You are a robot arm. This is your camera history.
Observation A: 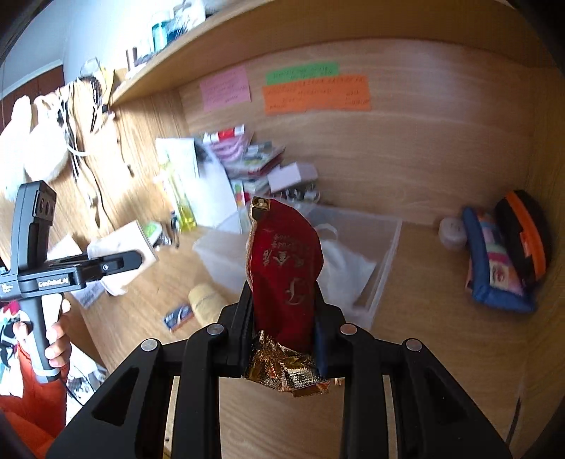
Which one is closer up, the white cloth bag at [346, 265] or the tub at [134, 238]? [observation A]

the tub

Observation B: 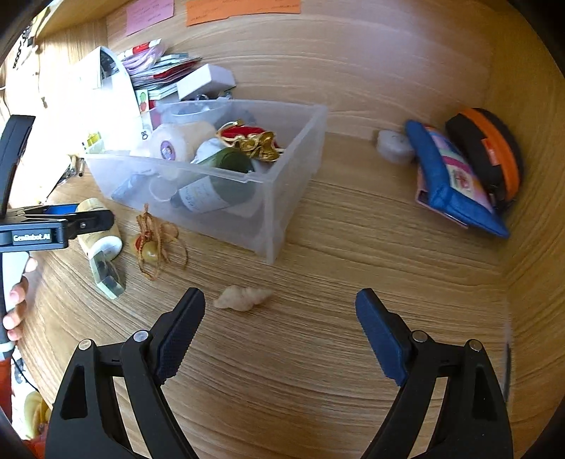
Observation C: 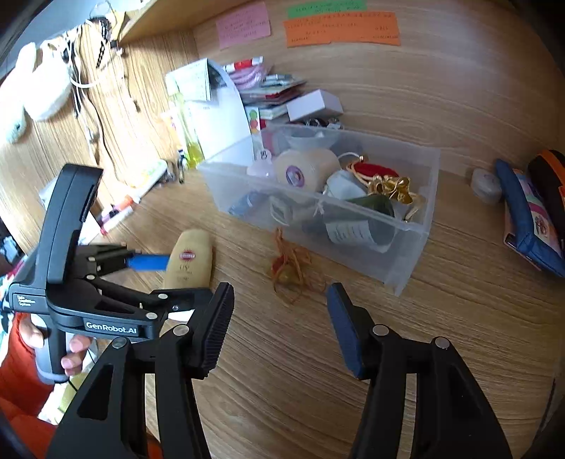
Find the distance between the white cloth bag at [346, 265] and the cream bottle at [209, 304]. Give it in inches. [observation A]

about 7.3 inches

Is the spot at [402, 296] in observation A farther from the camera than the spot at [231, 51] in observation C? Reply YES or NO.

NO

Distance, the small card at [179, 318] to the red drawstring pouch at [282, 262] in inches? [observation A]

about 10.3 inches

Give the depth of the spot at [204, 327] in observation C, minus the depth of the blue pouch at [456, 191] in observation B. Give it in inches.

-3.1 inches

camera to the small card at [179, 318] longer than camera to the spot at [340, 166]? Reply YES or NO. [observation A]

NO

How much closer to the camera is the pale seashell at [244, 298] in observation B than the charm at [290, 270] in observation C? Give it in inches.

2.1 inches

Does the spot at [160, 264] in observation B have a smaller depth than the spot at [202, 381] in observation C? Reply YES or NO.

NO

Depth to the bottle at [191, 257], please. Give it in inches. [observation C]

about 8.0 inches

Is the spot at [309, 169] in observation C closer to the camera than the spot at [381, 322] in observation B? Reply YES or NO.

NO

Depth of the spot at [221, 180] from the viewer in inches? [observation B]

about 4.8 inches

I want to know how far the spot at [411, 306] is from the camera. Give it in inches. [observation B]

about 5.5 inches

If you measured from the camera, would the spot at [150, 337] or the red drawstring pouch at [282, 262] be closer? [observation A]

the red drawstring pouch at [282, 262]

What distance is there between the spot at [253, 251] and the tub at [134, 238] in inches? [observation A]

about 6.1 inches

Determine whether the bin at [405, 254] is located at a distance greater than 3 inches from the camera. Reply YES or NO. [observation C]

YES

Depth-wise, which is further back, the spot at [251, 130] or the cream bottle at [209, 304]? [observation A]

the spot at [251, 130]

